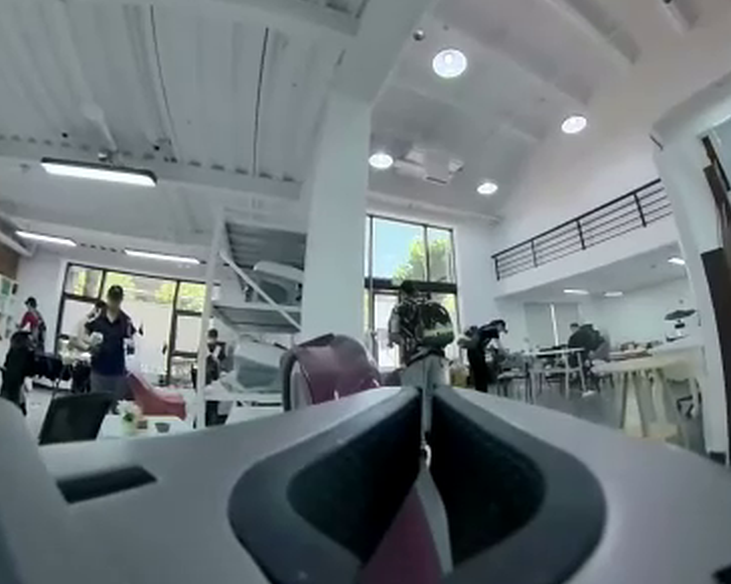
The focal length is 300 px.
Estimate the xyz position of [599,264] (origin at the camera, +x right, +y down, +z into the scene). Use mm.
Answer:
(4839, -420, 5183)

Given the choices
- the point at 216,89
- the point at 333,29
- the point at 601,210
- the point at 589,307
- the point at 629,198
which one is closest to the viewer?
the point at 333,29

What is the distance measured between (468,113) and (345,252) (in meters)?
6.020

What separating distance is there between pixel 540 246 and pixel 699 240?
239.72 inches

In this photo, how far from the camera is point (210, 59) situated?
159.6 cm

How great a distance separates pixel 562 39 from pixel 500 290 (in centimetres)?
628.2

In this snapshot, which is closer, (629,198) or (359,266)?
(359,266)

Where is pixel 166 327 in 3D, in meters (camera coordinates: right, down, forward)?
(-4.154, 0.826, 6.126)

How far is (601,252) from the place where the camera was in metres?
5.138

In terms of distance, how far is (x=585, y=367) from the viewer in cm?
414.3

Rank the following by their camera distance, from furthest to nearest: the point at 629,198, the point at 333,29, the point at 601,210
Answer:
the point at 601,210, the point at 629,198, the point at 333,29

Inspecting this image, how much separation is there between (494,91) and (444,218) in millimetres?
3695

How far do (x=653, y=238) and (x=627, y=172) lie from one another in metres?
1.603

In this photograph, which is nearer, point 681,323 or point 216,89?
point 216,89

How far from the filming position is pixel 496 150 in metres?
6.695

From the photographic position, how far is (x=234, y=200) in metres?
3.612

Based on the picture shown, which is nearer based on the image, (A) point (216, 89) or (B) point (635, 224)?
(A) point (216, 89)

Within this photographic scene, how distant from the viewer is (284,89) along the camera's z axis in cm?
187.7

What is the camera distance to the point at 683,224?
1.222 m

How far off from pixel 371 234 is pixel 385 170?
1.665m

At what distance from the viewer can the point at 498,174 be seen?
7.516 meters

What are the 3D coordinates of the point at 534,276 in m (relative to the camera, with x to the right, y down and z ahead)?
(4.180, -0.278, 6.829)

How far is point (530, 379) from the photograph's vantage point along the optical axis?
14.737 ft
